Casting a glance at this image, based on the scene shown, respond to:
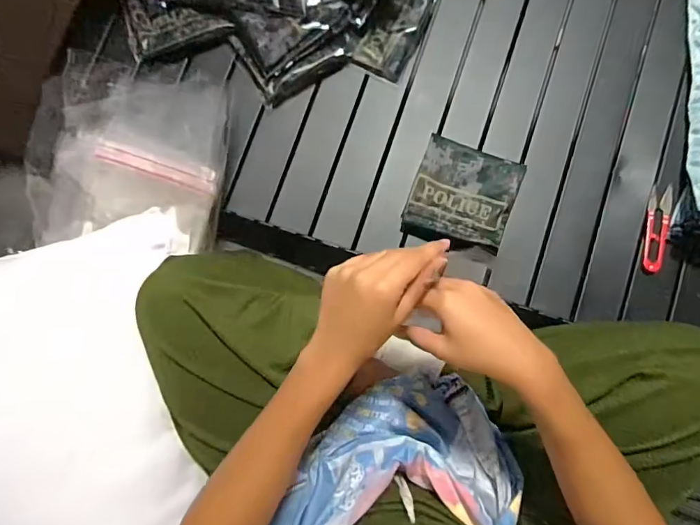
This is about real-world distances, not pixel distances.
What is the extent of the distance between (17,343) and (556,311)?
60.6 centimetres

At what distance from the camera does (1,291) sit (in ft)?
1.648

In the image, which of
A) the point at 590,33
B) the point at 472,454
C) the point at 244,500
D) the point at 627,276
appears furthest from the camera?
the point at 590,33

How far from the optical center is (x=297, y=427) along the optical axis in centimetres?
36.2

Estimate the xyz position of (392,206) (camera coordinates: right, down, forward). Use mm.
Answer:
(58, -73, 574)

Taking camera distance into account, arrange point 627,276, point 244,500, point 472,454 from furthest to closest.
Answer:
point 627,276 > point 472,454 > point 244,500

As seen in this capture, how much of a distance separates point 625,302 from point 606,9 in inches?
16.06

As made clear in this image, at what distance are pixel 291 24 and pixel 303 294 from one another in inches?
13.55

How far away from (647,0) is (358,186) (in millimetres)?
485

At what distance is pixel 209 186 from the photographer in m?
0.555

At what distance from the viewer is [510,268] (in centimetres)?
54.8

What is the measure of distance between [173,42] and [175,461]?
0.513 meters

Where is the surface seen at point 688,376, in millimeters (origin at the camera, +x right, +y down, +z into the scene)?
(309, 104, 370)

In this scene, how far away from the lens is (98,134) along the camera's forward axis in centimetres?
57.9

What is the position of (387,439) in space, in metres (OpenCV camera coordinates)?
(0.042, 0.194, 0.472)

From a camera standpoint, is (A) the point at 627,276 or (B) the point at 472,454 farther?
(A) the point at 627,276

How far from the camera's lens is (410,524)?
1.417 feet

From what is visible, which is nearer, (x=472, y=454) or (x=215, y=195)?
(x=472, y=454)

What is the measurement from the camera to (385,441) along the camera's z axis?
0.470 m

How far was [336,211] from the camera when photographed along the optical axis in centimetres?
57.8

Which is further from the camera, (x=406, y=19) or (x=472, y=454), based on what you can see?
(x=406, y=19)

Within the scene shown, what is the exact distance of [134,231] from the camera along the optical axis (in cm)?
57.3

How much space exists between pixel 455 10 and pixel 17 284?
63.9 cm
